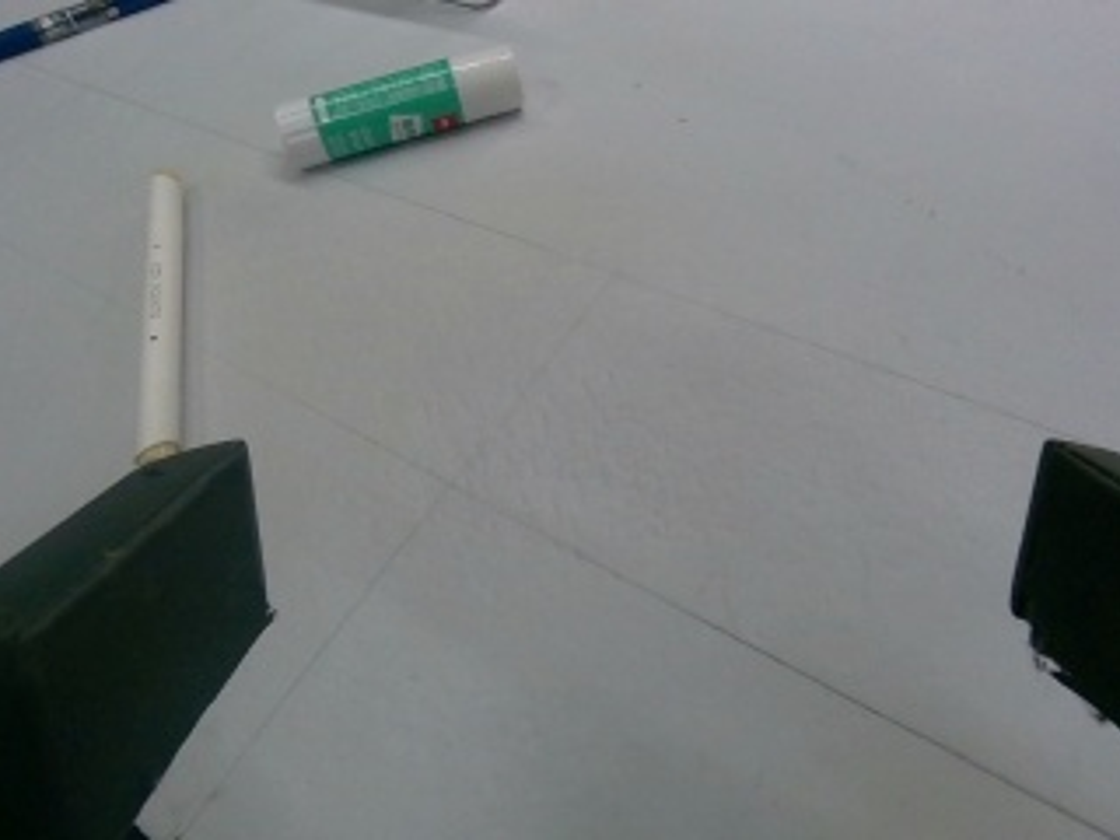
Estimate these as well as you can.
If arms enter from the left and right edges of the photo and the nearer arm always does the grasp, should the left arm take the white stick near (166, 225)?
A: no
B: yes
B: yes
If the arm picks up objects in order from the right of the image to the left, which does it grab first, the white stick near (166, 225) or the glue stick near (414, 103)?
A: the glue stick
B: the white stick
A: the glue stick
